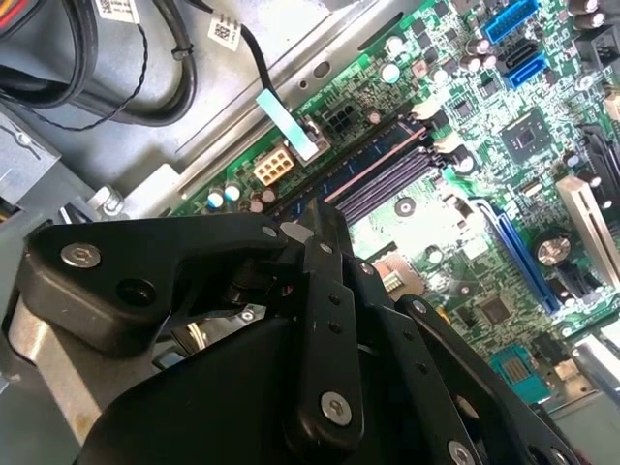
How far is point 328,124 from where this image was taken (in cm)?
19.1

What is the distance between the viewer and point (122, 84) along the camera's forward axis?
192 millimetres

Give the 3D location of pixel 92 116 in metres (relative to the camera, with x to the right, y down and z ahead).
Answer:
(-0.113, -0.060, 0.198)

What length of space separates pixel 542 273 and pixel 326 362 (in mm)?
220

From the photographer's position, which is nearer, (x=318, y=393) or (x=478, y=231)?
(x=318, y=393)

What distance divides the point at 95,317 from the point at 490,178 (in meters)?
0.206

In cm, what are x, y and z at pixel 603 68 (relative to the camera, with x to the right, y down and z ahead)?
(13.6, -7.6, 17.6)

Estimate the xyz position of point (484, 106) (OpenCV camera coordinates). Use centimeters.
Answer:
(8.9, -6.4, 19.2)

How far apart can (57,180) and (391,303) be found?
0.174 m

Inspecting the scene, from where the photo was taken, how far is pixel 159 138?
205mm

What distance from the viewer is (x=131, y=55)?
0.612ft

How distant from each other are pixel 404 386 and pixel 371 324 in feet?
0.077

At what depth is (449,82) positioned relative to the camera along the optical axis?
0.186 meters

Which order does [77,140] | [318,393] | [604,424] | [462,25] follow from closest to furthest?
[318,393]
[462,25]
[77,140]
[604,424]

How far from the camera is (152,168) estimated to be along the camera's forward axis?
213 millimetres

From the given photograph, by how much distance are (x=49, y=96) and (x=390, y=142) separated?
153 mm

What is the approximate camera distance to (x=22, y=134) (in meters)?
0.145

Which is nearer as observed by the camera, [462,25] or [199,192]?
[462,25]

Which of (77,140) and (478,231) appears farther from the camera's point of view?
(478,231)

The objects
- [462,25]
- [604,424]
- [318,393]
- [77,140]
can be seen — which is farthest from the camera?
[604,424]

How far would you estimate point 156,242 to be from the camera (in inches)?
3.27

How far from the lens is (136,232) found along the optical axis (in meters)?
0.082

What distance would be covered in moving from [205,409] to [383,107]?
16.6 cm
